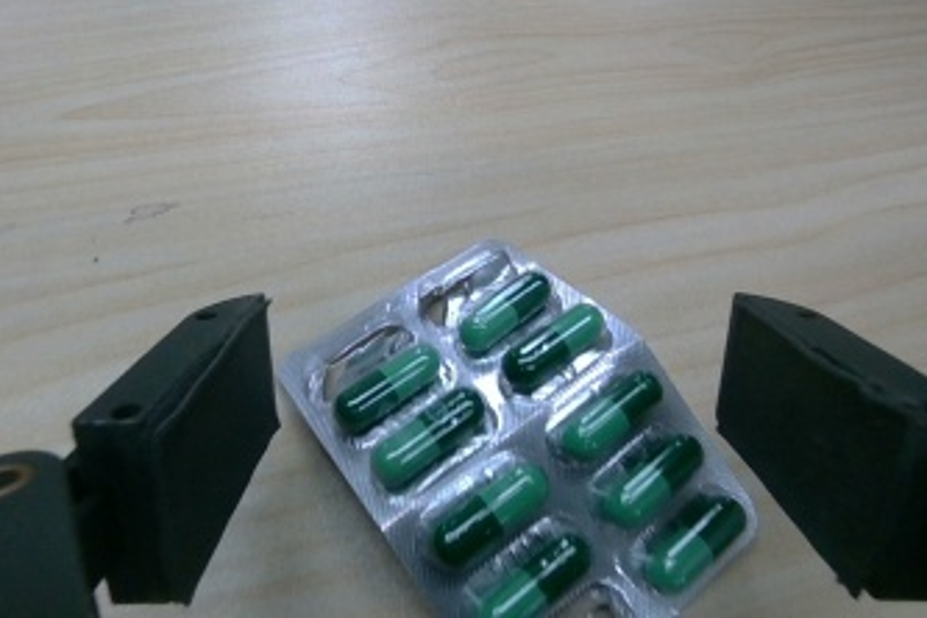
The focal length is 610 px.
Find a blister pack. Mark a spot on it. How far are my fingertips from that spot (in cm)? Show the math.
Where the fingertips would meet: pixel (502, 324), depth: about 11.4 cm
Blister pack: pixel (521, 452), depth: about 10.1 cm
Forward = object depth - fingertip depth = 10.1 - 11.4 = -1.3 cm
Right of the fingertips: about 0.2 cm
Down from the fingertips: about 2.1 cm
Distance = sqrt(forward^2 + right^2 + down^2) = sqrt((-1.3)^2 + 0.2^2 + 2.1^2) = 2.5 cm
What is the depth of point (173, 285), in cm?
13.3
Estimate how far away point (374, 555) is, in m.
0.107
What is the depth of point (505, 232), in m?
0.145
